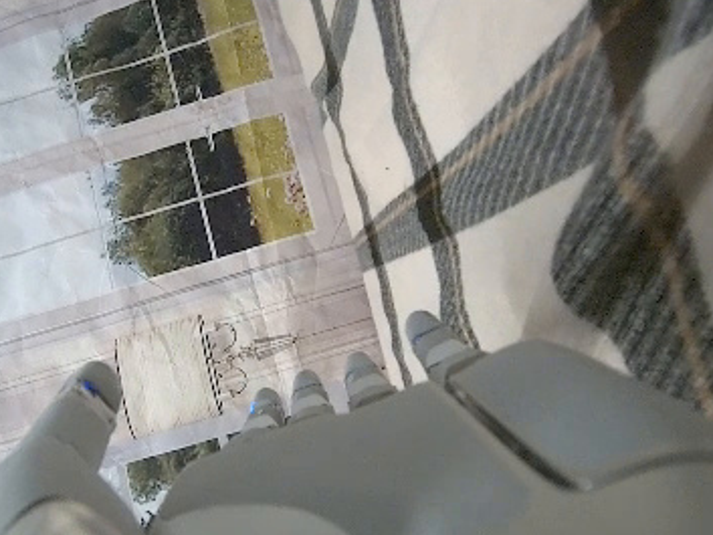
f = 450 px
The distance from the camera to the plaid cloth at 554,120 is 0.18 metres.
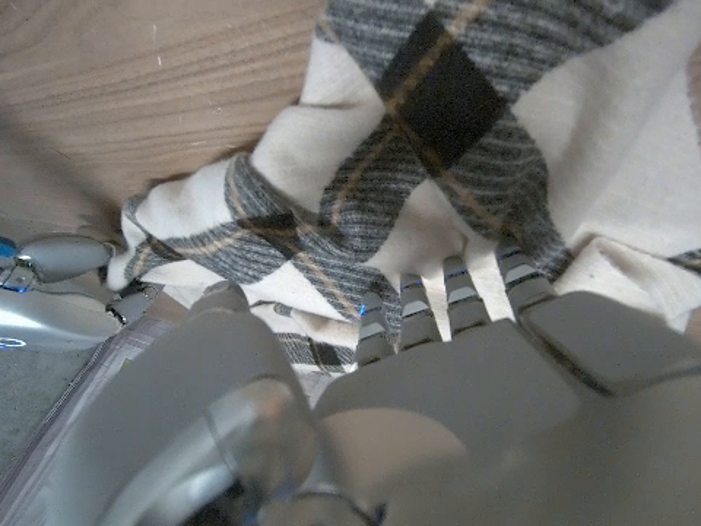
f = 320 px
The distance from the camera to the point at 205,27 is 0.15 metres.
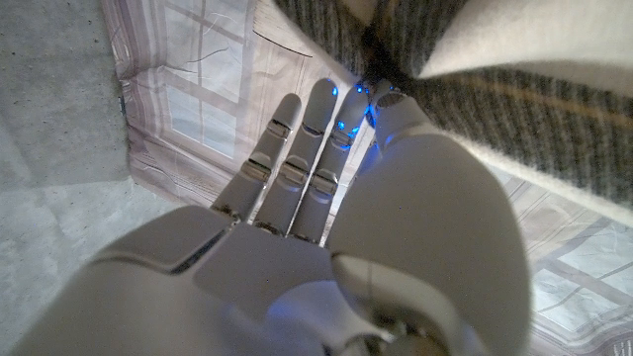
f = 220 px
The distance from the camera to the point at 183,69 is 0.46 metres.
